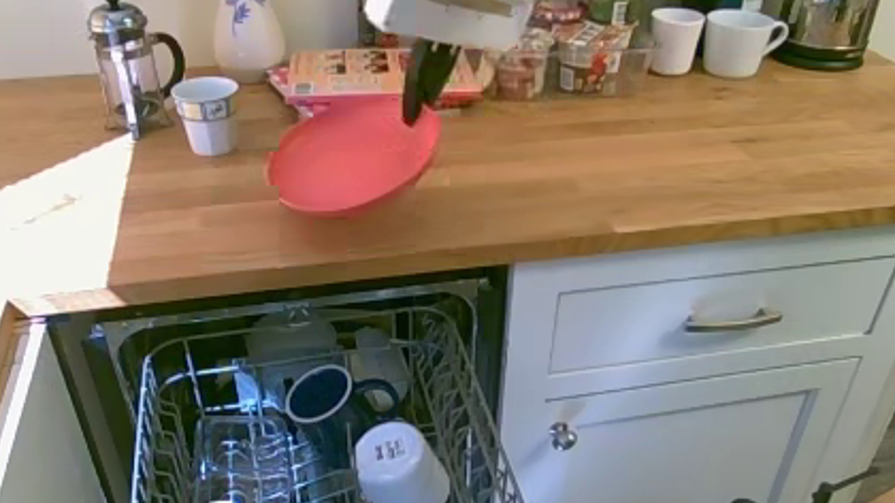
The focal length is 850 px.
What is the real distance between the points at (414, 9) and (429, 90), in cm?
10.6
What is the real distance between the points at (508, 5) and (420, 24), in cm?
11.9
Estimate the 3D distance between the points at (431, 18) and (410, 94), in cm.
9.8
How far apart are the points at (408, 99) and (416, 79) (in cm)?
2.7
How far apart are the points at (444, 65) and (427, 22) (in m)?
0.067
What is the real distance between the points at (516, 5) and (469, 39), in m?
0.066
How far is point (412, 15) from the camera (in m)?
0.851
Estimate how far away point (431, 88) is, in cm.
94.0
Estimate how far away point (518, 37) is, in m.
0.954
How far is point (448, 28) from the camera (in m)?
0.888
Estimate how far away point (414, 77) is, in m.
0.932
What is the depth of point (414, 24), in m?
0.859
